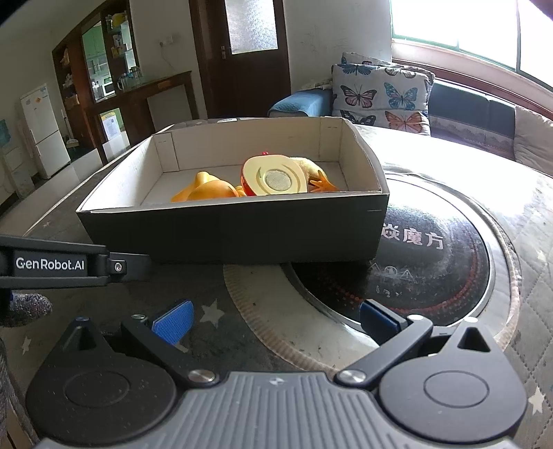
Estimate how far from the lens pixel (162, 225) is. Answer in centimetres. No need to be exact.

18 cm

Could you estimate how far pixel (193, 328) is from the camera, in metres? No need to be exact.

0.16 m

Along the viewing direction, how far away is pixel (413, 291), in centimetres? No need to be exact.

17 cm

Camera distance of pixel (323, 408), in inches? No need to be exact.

2 in

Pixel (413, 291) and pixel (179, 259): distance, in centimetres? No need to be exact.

19 cm

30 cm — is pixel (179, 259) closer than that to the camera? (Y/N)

Y

